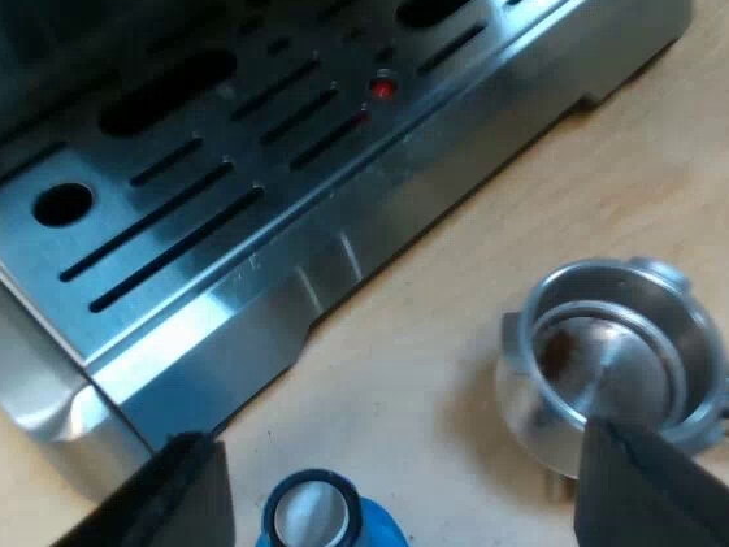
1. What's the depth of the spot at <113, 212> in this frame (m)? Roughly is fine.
~0.26 meters
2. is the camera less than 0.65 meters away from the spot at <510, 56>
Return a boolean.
True
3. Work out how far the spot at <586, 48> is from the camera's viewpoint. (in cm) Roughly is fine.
~31 centimeters
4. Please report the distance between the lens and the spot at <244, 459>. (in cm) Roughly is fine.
~27 centimeters
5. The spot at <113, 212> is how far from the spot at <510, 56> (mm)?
~151 millimeters
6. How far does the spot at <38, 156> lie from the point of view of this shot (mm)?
~272 millimeters
